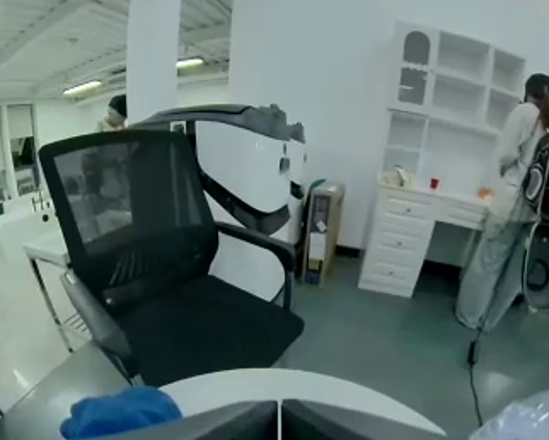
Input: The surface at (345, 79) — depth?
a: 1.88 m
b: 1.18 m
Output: a
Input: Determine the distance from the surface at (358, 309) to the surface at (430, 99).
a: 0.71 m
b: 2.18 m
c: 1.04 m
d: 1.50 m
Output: d
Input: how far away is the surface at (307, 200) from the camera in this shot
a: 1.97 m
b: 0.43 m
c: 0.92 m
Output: a
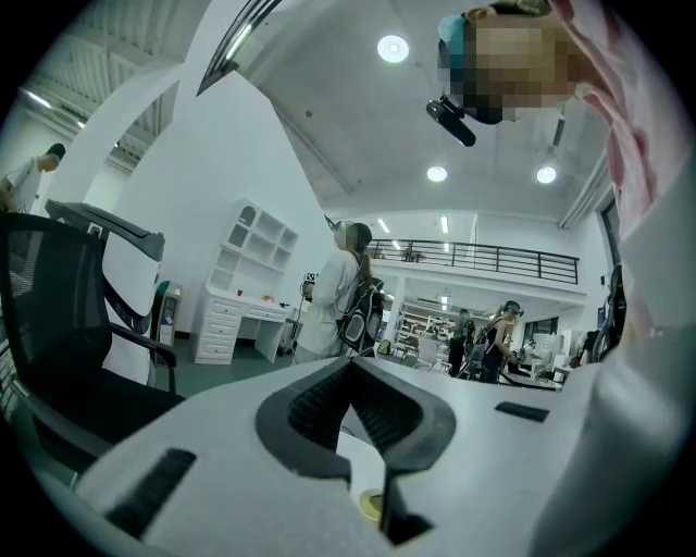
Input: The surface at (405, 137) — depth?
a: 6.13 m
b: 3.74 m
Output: b
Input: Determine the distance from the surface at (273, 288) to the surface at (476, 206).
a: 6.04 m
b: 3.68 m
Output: a
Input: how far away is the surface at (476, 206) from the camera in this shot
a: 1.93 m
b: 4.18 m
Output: b
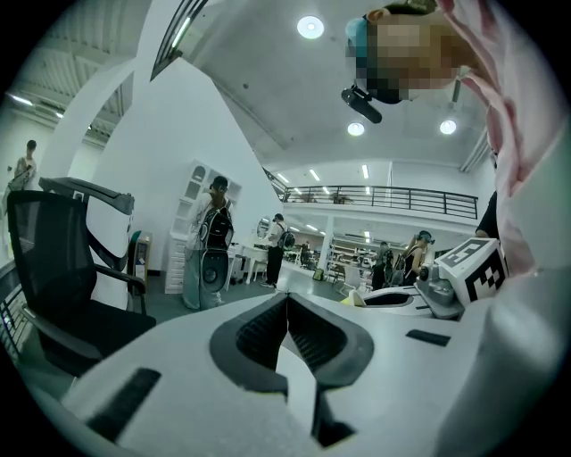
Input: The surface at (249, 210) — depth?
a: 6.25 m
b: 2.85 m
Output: b
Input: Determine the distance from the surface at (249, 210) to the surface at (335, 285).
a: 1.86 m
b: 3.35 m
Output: b
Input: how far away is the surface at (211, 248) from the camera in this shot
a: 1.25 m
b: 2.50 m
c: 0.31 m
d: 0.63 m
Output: a
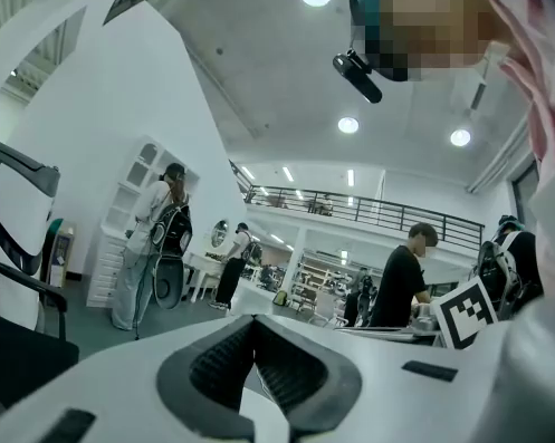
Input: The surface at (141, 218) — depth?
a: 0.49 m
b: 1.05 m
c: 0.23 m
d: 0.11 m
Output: b
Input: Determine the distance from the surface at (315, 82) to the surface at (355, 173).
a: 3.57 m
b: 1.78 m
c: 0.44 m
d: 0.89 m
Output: a
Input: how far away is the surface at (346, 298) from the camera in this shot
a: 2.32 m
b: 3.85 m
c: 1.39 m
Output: b
